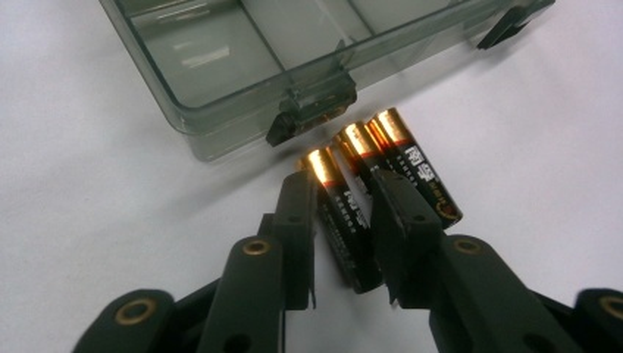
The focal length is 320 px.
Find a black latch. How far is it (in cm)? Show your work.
Position in the image: (306, 116)
Edge pixels: (273, 121), (354, 82)
Span in the image = √((354 − 273)² + (121 − 82)²) = 90 px
Real span ≈ 2.7 cm
Distance = focal length × real span / span in the image = 320 × 2.7 / 90 = 9.6 cm
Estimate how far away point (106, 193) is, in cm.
10.1
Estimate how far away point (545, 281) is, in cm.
13.4
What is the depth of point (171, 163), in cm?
10.9
